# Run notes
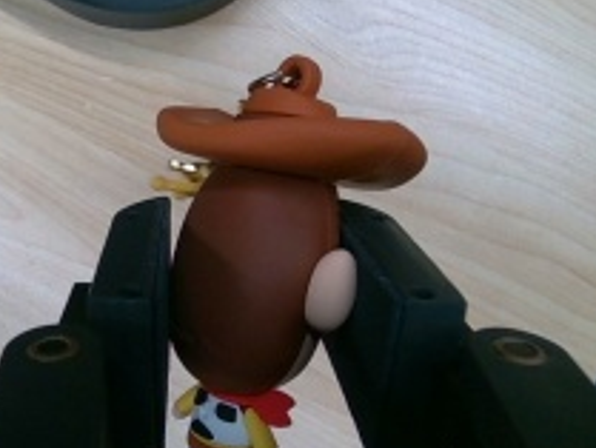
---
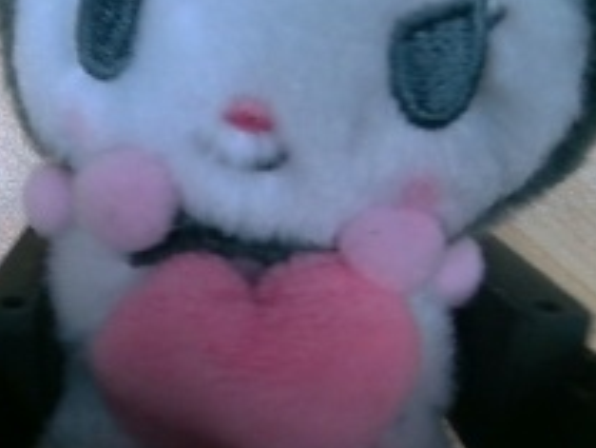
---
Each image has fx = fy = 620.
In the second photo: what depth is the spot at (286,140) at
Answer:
0.061 m.
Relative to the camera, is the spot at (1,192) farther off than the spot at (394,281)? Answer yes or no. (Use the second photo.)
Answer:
Yes.
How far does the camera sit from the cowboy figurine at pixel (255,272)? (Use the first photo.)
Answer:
0.090 m.
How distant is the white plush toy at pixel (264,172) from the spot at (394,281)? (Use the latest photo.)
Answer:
0.017 m.
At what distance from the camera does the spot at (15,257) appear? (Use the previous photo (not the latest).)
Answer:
0.275 m.
